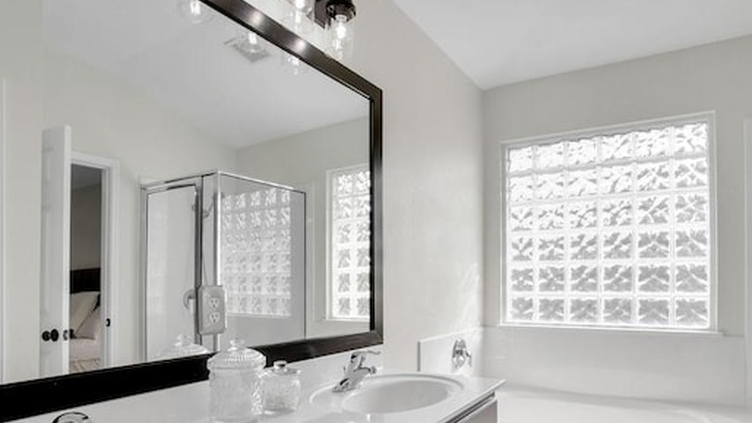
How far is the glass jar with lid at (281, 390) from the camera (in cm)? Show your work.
Opposite edges: (281, 360), (281, 414)
True span ≈ 14.6 cm
Span in pixels = 414 − 360 = 54 px
Focal length ≈ 480 px
Depth = focal length × true span ÷ span in pixels = 480 × 14.6 ÷ 54 = 129.8 cm
